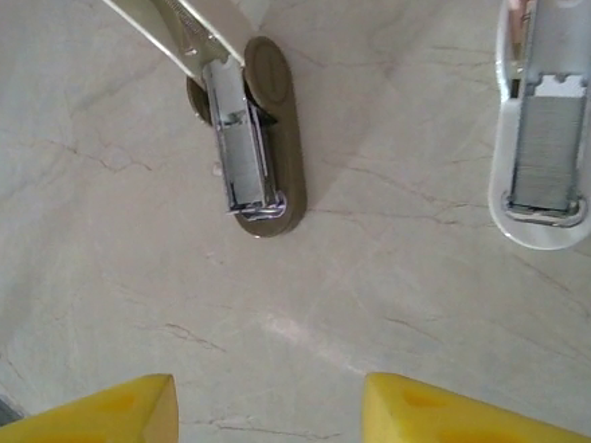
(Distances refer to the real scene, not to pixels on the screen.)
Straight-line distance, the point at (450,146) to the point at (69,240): 185 mm.
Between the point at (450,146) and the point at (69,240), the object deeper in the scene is the point at (69,240).
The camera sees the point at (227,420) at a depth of 207 mm.
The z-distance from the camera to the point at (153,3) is 149 mm.
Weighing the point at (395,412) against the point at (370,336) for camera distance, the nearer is the point at (395,412).
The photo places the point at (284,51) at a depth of 185 mm.
